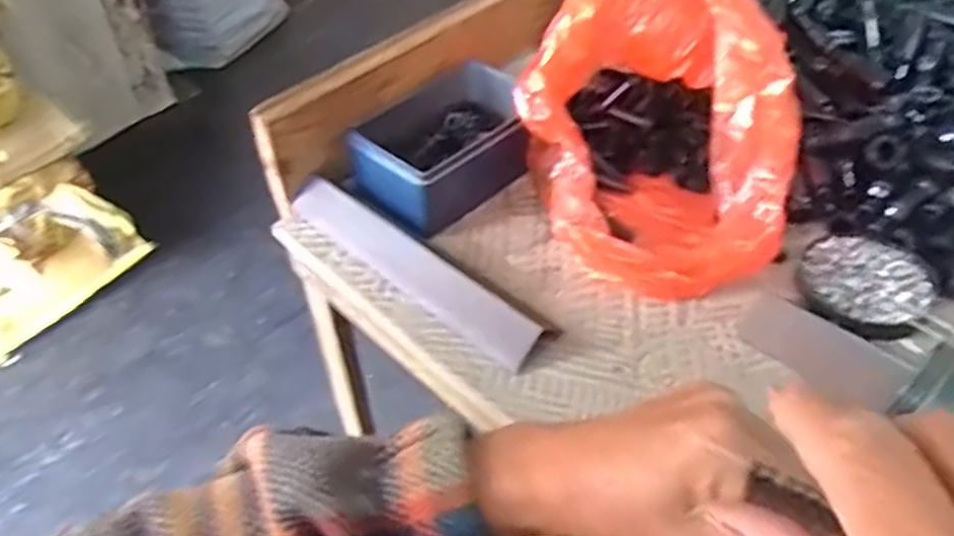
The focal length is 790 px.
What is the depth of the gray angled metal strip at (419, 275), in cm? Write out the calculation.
Edge pixels: (299, 193), (532, 352)
Real span ≈ 20.1 cm
Apparent span = √((532 - 299)² + (352 - 193)²) = 282 px
Distance = focal length × real span / apparent span = 790 × 20.1 / 282 = 56.3 cm
